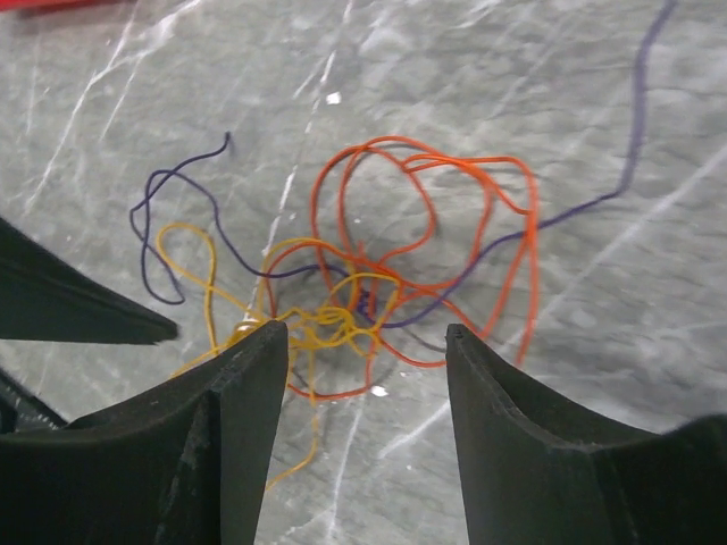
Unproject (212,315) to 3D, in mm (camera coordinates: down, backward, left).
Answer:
(24, -279, 84)

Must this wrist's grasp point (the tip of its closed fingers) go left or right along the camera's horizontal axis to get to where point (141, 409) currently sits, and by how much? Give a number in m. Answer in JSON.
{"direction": "left", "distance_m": 0.037}

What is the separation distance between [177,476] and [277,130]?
211 millimetres

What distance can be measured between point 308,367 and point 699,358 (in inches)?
6.76

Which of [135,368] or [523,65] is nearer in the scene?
[523,65]

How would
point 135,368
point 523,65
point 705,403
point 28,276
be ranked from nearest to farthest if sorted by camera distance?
point 28,276 < point 705,403 < point 523,65 < point 135,368

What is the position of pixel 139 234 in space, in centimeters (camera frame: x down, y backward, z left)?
(-2.3, -30.0, 13.4)

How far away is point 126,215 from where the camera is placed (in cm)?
30.5

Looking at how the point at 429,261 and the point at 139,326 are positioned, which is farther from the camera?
the point at 429,261

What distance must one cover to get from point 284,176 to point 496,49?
0.385ft

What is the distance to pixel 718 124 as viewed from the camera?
0.172m

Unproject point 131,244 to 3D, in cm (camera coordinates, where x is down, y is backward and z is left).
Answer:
(-1.7, -30.4, 14.1)

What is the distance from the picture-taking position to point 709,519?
0.106ft

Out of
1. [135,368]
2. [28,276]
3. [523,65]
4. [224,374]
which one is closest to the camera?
[224,374]

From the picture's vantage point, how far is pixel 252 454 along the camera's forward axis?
10.8 centimetres

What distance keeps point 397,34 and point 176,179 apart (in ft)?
0.485

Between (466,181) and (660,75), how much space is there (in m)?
0.083

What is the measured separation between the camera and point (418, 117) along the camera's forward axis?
22.1 cm

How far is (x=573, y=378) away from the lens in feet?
0.650

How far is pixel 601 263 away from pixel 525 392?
0.124 m

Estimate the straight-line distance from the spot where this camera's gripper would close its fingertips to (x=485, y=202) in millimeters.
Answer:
93

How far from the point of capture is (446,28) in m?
0.214

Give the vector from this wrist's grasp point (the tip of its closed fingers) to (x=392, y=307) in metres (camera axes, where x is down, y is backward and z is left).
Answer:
(-0.002, -0.082, -0.013)

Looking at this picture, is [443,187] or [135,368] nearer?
[443,187]

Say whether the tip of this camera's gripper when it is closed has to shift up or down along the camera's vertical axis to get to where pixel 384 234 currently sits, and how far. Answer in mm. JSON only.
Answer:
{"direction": "up", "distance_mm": 36}

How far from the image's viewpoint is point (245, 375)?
4.02 inches

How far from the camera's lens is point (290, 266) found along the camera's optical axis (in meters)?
0.255
